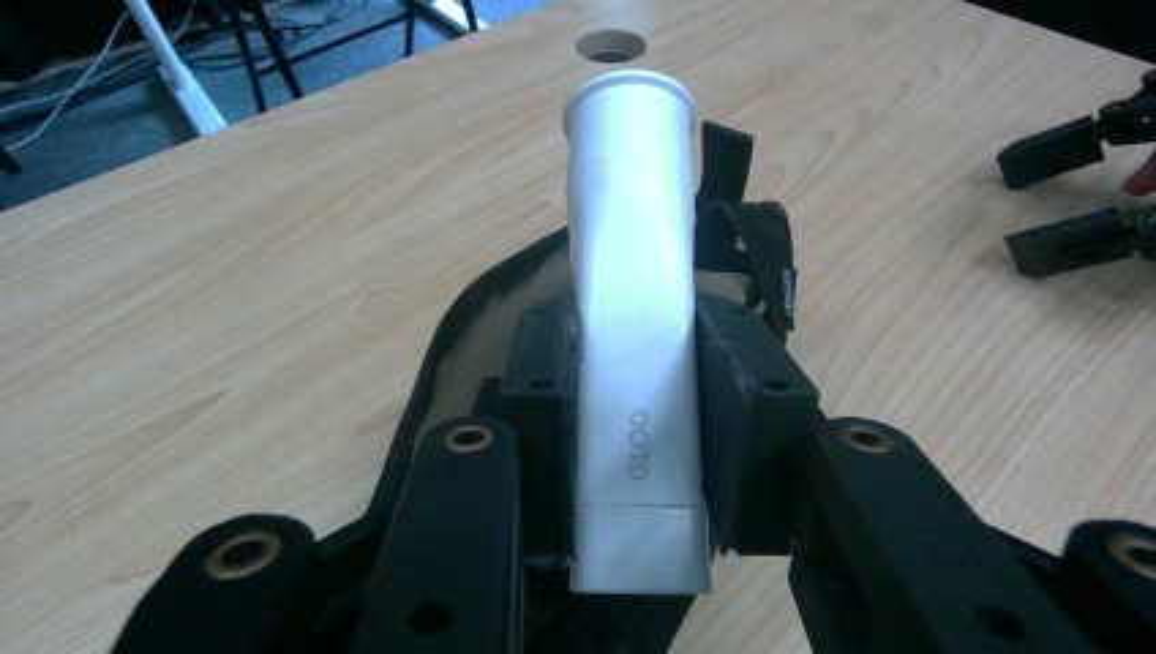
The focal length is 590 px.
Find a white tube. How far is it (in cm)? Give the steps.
Pixel: (631, 314)
Edges: (581, 332), (693, 330)
Size in the image = √((693 - 581)² + (332 - 330)²) = 112 px
Actual size ≈ 1.9 cm
Distance from the camera = focal length · actual size / size in the image = 590 · 1.9 / 112 = 10.0 cm
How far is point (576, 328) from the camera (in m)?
0.10
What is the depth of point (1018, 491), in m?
0.21
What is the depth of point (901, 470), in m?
0.07
